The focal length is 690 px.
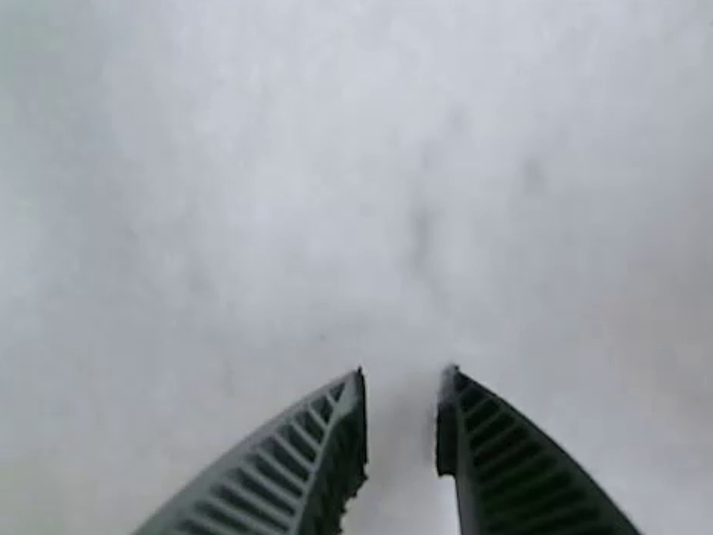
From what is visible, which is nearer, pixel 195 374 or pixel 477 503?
pixel 477 503

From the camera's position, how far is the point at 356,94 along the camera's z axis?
133 millimetres

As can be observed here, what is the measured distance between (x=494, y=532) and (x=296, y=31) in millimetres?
98

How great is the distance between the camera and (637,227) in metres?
0.122

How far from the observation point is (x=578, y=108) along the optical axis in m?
0.125

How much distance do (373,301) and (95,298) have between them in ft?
0.192

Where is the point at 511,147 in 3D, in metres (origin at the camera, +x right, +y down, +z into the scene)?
(0.029, -0.022, 0.127)

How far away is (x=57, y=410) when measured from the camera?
149 mm

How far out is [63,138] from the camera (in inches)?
5.90

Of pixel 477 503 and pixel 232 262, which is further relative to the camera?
pixel 232 262

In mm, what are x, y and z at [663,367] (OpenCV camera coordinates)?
(55, 18, 121)

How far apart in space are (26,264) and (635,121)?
12.5cm

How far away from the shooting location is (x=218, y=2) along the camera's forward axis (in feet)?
0.463

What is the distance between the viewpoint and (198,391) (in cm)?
14.3

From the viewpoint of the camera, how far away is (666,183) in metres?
0.121

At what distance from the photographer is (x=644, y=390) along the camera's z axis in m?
0.121

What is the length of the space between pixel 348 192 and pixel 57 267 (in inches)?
2.51

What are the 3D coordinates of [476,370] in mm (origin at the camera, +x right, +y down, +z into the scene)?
(23, 19, 129)

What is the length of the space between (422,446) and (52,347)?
80 millimetres
